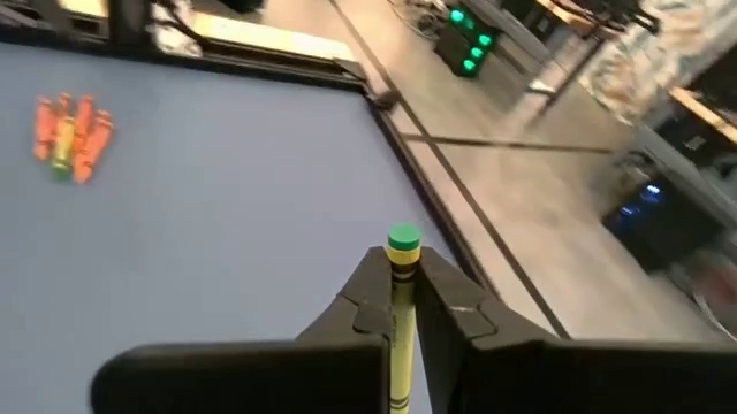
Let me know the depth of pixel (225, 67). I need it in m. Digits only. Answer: 0.563
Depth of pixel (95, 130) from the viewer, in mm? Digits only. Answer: 402
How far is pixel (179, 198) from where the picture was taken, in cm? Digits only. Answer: 39.1
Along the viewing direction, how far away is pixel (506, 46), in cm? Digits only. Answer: 332.9
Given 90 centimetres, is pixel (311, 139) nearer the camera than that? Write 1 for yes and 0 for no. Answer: 1
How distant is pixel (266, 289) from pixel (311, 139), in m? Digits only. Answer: 0.254
